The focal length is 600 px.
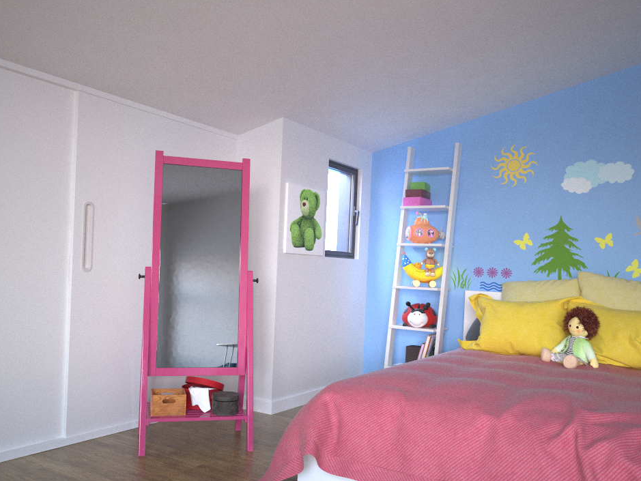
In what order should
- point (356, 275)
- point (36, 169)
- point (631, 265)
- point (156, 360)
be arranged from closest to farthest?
1. point (36, 169)
2. point (156, 360)
3. point (631, 265)
4. point (356, 275)

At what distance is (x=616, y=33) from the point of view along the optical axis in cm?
338

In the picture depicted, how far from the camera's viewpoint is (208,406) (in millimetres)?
3017

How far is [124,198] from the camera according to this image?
320cm

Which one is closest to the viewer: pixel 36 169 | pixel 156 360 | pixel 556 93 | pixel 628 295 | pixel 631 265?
pixel 36 169

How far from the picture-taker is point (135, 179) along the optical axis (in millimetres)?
3259

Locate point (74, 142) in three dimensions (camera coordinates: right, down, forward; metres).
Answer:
(-1.20, -0.47, 2.96)

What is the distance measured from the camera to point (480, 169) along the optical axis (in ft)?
14.2

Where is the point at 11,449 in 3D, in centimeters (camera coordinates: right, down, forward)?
(-140, 95, 267)

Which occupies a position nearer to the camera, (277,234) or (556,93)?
(277,234)

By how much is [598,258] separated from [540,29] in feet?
5.04

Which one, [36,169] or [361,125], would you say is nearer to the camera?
[36,169]

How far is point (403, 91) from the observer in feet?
12.1

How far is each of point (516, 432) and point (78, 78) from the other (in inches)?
97.0

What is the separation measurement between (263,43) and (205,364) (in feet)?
5.21

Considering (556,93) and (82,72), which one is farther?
(556,93)

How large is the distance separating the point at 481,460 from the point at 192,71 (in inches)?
86.8

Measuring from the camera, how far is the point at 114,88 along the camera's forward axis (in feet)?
10.0

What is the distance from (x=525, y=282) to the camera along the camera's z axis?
393 cm

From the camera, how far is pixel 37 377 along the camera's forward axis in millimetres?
2783

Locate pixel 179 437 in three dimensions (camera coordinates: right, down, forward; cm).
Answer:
(-74, 103, 310)

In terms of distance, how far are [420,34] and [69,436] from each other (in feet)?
8.59

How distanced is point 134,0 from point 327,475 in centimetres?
202
